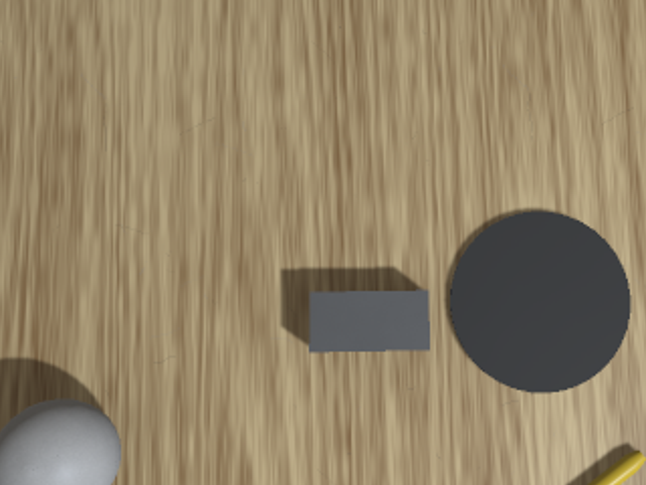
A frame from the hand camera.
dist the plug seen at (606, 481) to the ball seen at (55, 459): 0.266 m
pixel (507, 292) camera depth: 0.386 m
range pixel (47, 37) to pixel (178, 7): 0.074 m
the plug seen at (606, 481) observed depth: 0.362 m
